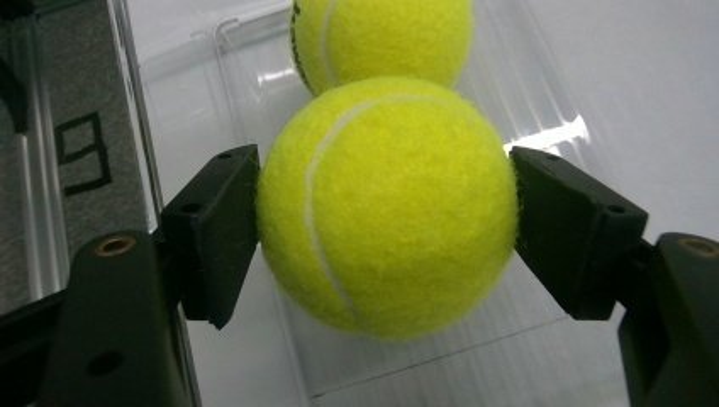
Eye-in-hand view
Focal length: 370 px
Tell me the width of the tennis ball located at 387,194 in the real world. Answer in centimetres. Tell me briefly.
The real-world width of the tennis ball located at 387,194 is close to 6.5 cm.
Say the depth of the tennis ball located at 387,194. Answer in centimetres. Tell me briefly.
The camera is separated from the tennis ball located at 387,194 by 8.0 cm.
